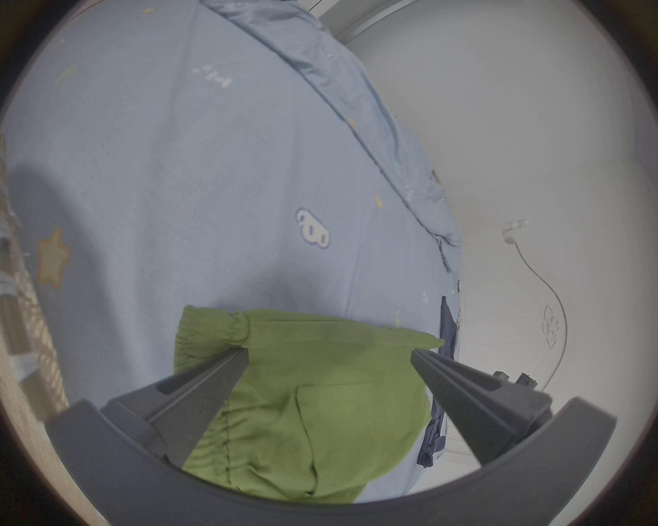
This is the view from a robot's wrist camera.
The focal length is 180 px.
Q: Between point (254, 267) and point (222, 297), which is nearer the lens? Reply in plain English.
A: Point (222, 297) sits closer.
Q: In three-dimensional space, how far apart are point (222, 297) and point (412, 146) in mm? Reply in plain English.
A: Just about 658 mm.
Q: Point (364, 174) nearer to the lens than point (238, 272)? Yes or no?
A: No.
